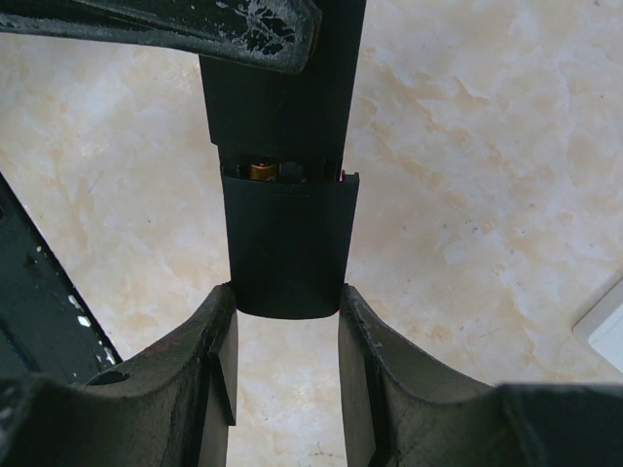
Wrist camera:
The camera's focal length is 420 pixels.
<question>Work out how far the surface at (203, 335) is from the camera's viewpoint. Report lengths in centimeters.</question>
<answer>Roughly 9.5 cm.</answer>
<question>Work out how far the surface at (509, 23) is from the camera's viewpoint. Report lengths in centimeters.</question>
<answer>Roughly 26.6 cm.</answer>
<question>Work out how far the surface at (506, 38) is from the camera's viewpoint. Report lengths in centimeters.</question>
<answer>Roughly 26.7 cm.</answer>
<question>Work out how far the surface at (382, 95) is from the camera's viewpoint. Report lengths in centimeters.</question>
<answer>Roughly 27.6 cm.</answer>
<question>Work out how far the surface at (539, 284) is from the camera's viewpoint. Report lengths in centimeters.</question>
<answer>Roughly 27.8 cm.</answer>
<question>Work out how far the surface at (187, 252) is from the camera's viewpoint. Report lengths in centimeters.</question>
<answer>Roughly 29.8 cm.</answer>
